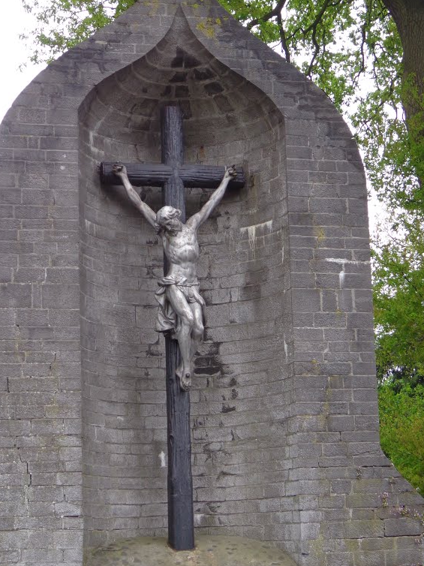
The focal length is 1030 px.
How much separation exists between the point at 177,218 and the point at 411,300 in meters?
3.61

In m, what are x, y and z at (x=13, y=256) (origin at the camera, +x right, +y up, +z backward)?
(-1.91, 0.26, -9.85)

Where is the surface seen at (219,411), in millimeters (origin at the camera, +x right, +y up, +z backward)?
(79, -1342, -10705)

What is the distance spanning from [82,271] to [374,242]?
5.59 meters

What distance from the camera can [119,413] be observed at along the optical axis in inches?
411

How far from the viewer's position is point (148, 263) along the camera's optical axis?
36.6 ft

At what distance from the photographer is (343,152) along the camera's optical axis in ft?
34.9

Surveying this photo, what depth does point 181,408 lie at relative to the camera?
32.7 feet

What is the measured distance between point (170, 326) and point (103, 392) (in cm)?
103

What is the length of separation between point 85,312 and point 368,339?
111 inches

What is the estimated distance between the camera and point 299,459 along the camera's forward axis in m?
9.72

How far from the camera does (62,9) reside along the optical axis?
1573 centimetres

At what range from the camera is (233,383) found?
1073 centimetres

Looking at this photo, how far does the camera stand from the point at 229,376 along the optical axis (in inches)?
424

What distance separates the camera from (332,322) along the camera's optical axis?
1010cm

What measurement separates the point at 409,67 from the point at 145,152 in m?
4.33

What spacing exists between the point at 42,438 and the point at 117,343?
1611 millimetres

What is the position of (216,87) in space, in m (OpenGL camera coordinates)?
(0.05, 2.11, -11.20)
